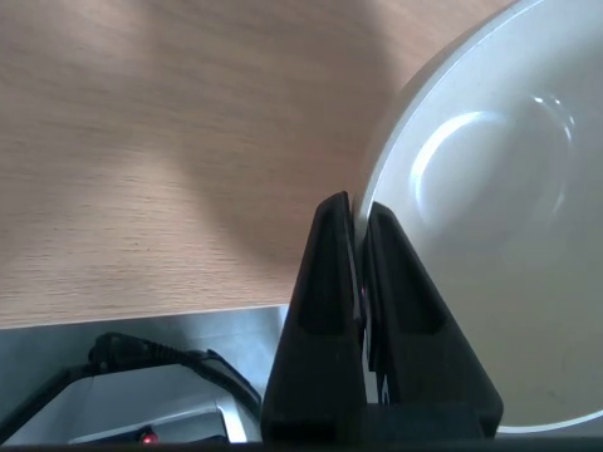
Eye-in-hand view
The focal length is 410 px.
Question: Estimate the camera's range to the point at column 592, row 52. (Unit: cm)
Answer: 14.2 cm.

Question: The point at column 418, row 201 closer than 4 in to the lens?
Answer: No.

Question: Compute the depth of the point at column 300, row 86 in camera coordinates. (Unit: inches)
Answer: 5.4 in.

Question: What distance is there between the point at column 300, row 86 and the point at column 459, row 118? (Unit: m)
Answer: 0.065 m.

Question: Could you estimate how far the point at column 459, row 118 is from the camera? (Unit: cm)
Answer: 15.7 cm.

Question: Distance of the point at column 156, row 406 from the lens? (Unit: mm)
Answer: 680 mm.

